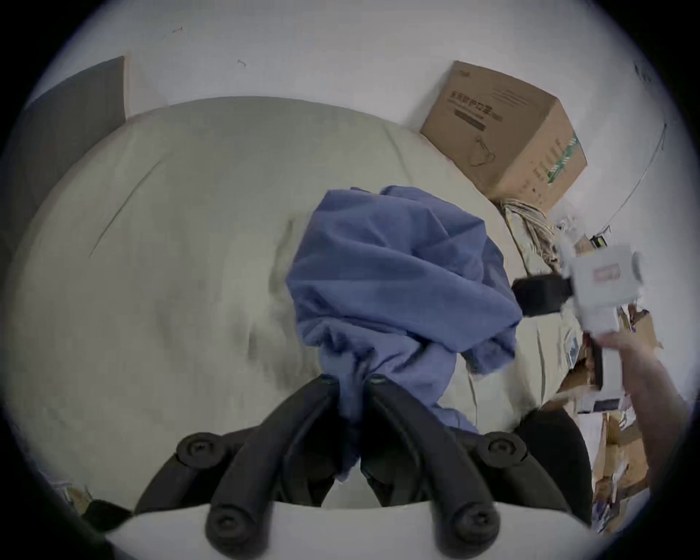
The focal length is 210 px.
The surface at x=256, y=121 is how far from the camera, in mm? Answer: About 385mm
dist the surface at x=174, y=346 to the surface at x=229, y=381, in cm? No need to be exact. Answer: About 5cm
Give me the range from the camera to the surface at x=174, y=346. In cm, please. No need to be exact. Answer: About 12cm
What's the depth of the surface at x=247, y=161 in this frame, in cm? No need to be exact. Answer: About 27cm
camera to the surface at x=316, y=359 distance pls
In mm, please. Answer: About 154mm
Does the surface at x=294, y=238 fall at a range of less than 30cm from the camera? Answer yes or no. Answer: Yes
